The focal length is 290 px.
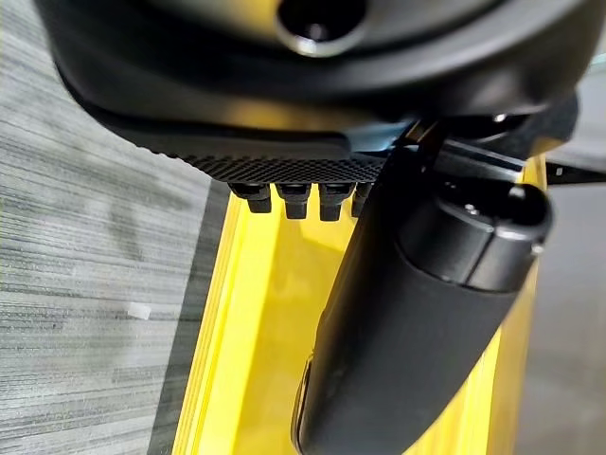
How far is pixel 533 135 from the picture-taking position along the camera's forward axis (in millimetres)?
58

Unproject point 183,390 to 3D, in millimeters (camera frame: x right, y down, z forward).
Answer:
(-319, 358, 690)

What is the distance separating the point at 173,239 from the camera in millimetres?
640

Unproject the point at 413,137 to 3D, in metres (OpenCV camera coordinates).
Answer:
(0.022, -0.023, 0.065)

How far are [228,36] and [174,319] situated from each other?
720 millimetres

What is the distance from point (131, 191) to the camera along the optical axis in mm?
569

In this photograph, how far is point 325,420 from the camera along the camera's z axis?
98 mm

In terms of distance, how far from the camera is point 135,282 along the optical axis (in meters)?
0.592

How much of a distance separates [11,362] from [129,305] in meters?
0.185

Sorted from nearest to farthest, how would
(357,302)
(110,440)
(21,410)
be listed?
(357,302)
(21,410)
(110,440)

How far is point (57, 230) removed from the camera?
49.2cm

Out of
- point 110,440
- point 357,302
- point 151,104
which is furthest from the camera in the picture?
point 110,440

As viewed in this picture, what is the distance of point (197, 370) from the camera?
51.0 cm

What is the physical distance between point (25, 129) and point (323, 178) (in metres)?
0.600

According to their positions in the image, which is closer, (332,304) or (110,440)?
(332,304)

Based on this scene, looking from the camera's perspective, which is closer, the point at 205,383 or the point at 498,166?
the point at 498,166

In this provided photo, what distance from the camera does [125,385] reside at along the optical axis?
1.953 feet

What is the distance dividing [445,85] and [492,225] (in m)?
0.029

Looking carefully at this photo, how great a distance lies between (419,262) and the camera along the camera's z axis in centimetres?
6.7

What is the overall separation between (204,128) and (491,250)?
67 millimetres

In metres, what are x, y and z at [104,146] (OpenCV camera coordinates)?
(-0.392, -0.175, 0.531)

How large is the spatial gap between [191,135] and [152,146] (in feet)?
0.044

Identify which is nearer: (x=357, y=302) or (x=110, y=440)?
(x=357, y=302)
